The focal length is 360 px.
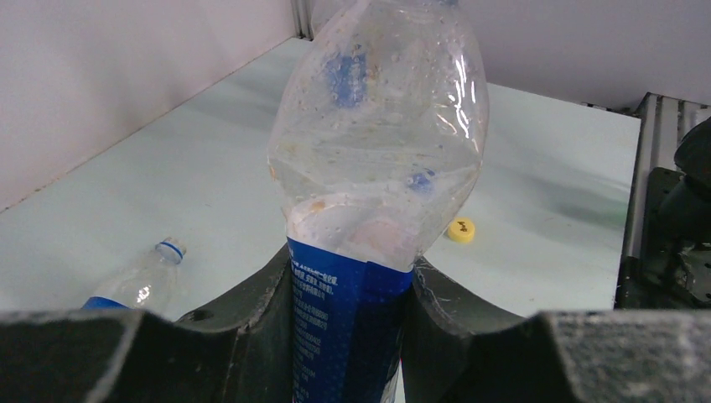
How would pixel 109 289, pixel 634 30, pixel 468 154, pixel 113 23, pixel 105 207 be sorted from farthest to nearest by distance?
1. pixel 634 30
2. pixel 113 23
3. pixel 105 207
4. pixel 109 289
5. pixel 468 154

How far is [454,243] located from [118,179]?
473 mm

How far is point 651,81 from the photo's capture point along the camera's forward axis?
0.597m

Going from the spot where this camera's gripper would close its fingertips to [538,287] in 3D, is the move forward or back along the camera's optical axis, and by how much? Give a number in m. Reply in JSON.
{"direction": "forward", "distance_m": 0.222}

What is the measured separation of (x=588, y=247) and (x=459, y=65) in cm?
40.1

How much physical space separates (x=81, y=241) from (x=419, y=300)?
19.63 inches

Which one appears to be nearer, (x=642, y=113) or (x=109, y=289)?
(x=109, y=289)

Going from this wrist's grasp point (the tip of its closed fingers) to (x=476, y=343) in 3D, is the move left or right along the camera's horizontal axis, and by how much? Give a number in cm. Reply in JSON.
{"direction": "right", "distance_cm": 1.7}

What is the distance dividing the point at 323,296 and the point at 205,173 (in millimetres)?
470

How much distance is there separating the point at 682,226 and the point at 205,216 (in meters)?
0.545

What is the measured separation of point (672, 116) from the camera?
22.20 inches

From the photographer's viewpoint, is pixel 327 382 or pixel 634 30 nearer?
pixel 327 382

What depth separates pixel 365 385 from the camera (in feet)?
0.340

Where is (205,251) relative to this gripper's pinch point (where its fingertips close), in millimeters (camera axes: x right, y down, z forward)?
(-175, 40, 269)

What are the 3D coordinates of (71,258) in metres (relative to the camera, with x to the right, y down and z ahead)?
(-0.337, 0.066, 0.420)

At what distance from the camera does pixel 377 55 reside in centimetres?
9.1

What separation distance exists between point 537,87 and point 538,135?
20.7cm

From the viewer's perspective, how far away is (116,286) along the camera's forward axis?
0.339m

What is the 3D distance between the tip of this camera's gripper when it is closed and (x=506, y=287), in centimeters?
28.2

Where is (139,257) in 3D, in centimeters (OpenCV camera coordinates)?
(-25.5, 6.4, 41.8)

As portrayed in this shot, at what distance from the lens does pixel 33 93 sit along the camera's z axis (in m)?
0.477

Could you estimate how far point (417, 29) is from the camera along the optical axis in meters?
0.088

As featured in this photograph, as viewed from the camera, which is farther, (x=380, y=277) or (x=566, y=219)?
(x=566, y=219)

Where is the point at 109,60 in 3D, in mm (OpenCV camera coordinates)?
(-376, -213, 539)

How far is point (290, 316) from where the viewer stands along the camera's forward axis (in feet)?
0.326

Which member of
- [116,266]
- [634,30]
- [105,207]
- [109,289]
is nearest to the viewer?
[109,289]

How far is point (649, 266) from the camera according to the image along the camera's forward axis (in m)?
0.373
